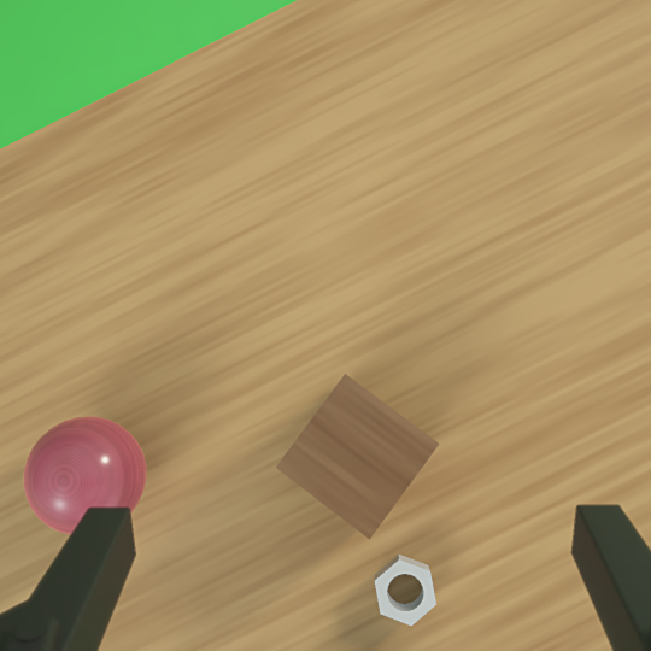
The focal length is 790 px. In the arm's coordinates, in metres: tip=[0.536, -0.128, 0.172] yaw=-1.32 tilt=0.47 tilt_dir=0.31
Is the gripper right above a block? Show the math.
Block: pixel (357, 456)
Where the gripper would land: (360, 484)
Error right in the image: about -0.001 m
Error up in the image: about 0.009 m
Image right, in the arm's axes = (cos(yaw), sin(yaw)) = (cos(-1.32), sin(-1.32)) = (0.248, -0.969)
Image up, in the arm's axes = (-sin(yaw), cos(yaw)) = (0.969, 0.248)
Move = error right * image right + error up * image up = -0.001 * (0.248, -0.969) + 0.009 * (0.969, 0.248) = (0.008, 0.003) m
New position = tip + move = (0.536, -0.128) + (0.008, 0.003) = (0.544, -0.125) m
Distance to move = sqrt(0.008^2 + 0.003^2) = 0.009 m
Lined up (within 0.02 m)? 0.009 < 0.02, so yes
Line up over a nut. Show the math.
Nut: pixel (410, 609)
Where the gripper would land: (360, 484)
Error right in the image: about 0.016 m
Error up in the image: about -0.044 m
Image right, in the arm's axes = (cos(yaw), sin(yaw)) = (cos(-1.32), sin(-1.32)) = (0.248, -0.969)
Image up, in the arm's axes = (-sin(yaw), cos(yaw)) = (0.969, 0.248)
Move = error right * image right + error up * image up = 0.016 * (0.248, -0.969) + (-0.044) * (0.969, 0.248) = (-0.039, -0.026) m
New position = tip + move = (0.536, -0.128) + (-0.039, -0.026) = (0.497, -0.154) m
Distance to move = sqrt((-0.039)^2 + (-0.026)^2) = 0.047 m
Lined up to begin with (within 0.02 m)? 0.047 >= 0.02, so no
